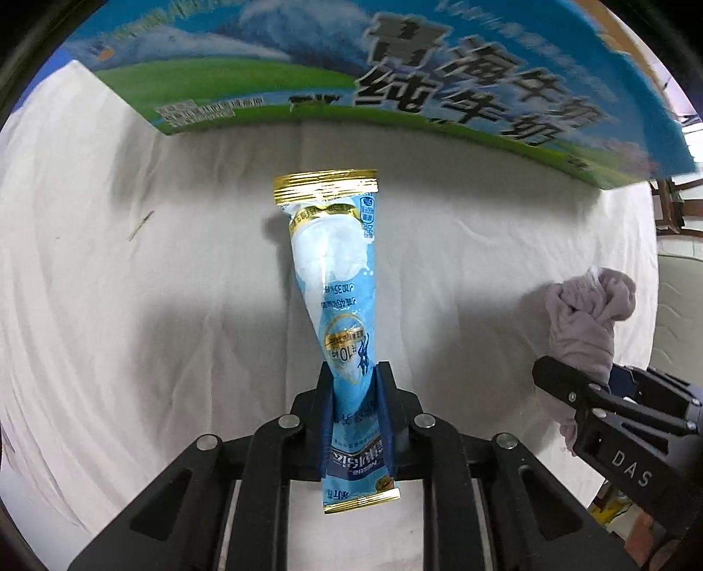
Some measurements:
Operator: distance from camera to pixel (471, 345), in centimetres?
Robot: 13.3 cm
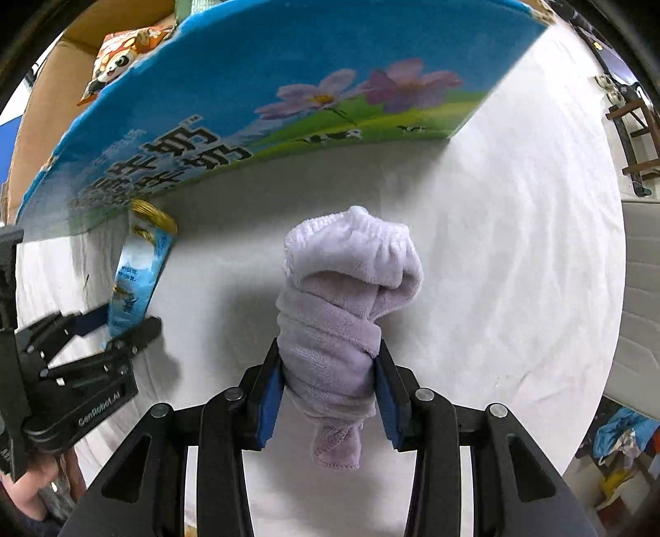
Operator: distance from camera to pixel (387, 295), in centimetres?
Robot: 9.7 cm
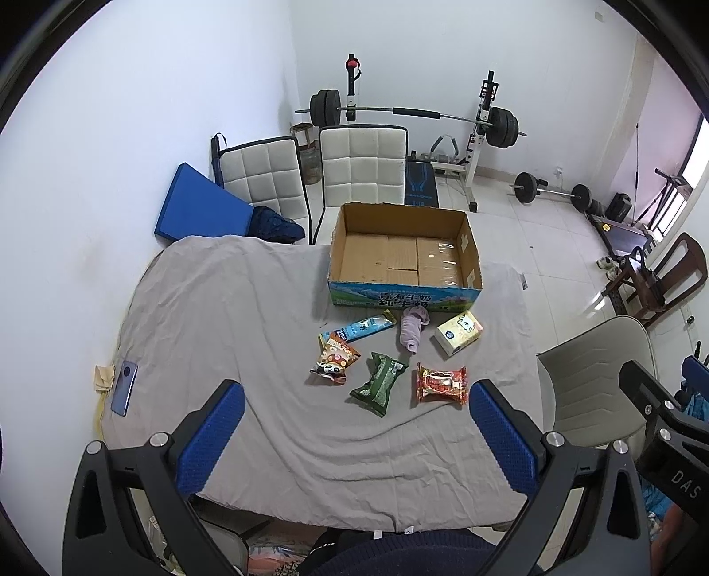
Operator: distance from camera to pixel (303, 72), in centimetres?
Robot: 154.2 cm
